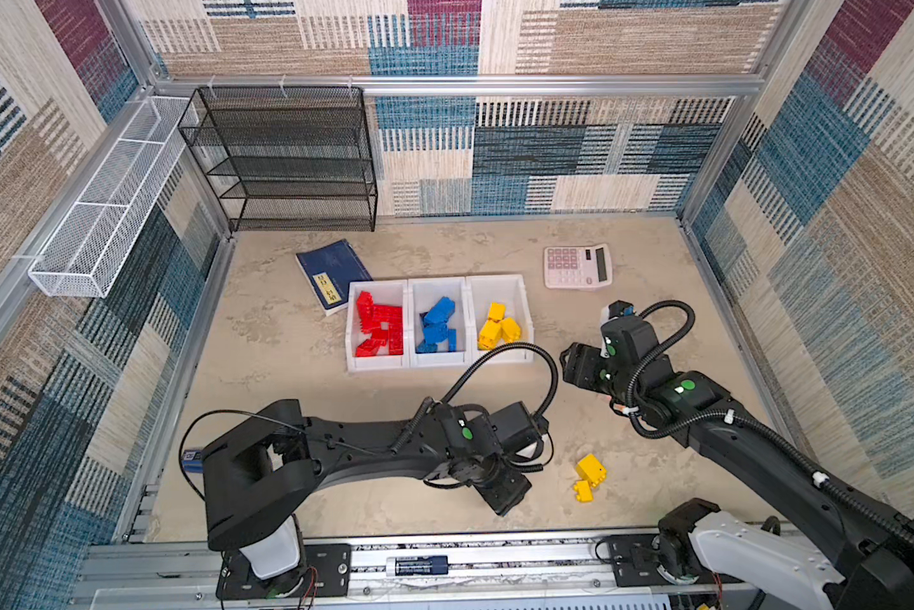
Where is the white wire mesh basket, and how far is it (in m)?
(81, 258), 0.710 m
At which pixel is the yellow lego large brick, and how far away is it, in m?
(594, 472), 0.815 m
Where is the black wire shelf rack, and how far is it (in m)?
(277, 158), 1.114 m
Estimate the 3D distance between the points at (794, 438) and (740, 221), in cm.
44.7
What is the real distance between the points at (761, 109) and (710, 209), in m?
0.261
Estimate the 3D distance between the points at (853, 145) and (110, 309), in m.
1.254
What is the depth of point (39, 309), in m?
0.690
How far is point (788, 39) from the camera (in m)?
0.886
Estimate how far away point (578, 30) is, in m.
0.898
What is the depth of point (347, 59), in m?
0.932
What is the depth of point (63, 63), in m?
0.739
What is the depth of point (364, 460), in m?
0.484
